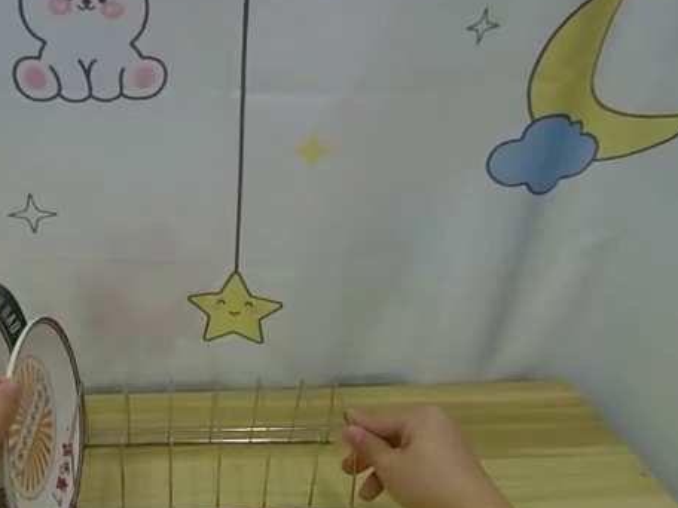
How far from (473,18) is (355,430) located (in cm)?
36.0

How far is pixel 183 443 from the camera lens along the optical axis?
0.620 metres

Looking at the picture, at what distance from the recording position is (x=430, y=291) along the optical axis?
2.356ft

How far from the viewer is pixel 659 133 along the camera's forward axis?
0.703 m

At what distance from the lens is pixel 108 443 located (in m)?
0.603

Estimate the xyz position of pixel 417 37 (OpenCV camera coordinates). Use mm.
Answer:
(56, -183, 607)

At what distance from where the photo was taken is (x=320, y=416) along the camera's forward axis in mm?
639

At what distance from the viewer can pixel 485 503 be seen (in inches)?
18.00

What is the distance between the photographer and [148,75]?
0.576 meters

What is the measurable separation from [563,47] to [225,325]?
381 mm

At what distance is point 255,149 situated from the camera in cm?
61.9

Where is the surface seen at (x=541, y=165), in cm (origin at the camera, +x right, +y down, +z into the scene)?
(17.0, -8.2, 69.3)

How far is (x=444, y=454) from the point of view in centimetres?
48.4

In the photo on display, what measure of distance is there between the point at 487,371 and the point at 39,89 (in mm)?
520

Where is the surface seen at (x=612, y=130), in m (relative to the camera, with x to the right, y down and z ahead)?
(0.228, -0.115, 0.706)
